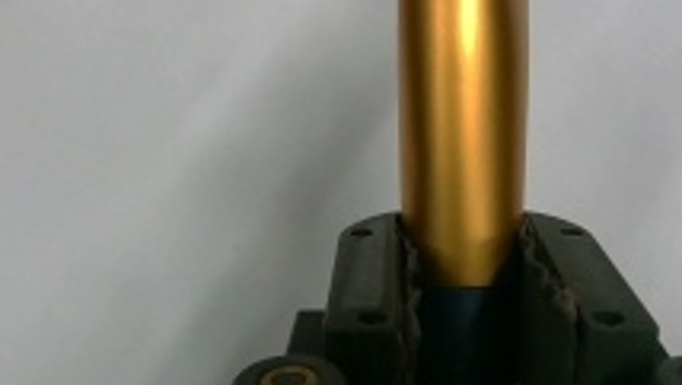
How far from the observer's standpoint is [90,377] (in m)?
0.175

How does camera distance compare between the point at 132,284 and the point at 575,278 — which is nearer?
the point at 575,278

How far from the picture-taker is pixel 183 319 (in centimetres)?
17.6

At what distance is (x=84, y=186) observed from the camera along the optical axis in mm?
192

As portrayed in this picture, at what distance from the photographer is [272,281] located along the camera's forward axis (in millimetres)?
175

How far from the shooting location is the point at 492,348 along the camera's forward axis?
3.60 inches

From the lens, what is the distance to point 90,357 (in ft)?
0.580

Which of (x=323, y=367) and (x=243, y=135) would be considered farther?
(x=243, y=135)

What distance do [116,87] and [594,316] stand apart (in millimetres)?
161

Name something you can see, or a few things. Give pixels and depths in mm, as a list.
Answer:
- makeup brush (460, 138): 92 mm

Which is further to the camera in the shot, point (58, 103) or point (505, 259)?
point (58, 103)

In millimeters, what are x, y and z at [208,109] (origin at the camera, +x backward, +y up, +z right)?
(-193, 22, -35)

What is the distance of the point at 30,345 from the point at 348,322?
0.135 meters

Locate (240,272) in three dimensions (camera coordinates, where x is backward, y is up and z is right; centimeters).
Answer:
(-17.7, -2.1, -2.5)

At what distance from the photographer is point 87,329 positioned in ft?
0.588

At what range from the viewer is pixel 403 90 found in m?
0.096

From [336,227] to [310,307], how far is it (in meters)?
0.021
